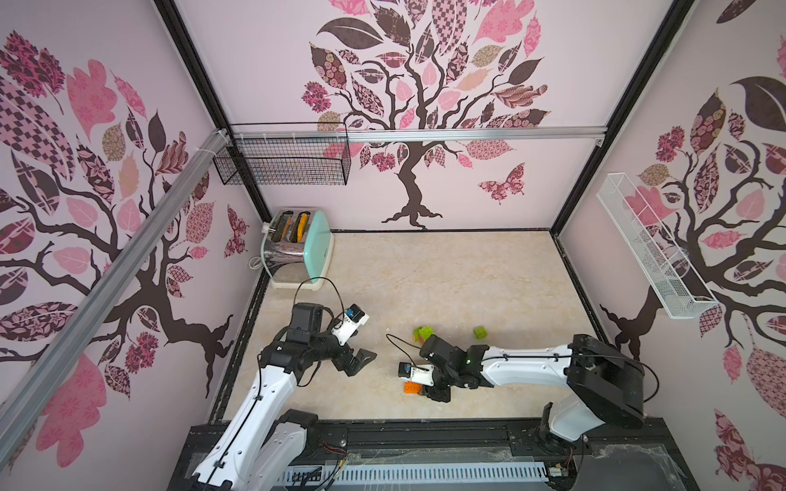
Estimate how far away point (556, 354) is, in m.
0.498
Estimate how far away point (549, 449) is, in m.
0.670
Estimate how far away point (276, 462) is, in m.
0.538
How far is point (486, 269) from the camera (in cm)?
111.2
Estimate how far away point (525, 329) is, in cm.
96.3
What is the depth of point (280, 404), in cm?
50.9
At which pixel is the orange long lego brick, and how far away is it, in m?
(410, 387), 0.832 m
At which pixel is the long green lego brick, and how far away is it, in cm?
(422, 334), 82.0 cm
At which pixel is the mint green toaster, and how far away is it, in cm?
(297, 245), 95.1 cm
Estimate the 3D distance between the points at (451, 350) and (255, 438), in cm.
41.1
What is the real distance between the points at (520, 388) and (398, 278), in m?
0.520
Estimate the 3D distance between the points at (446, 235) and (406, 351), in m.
0.607
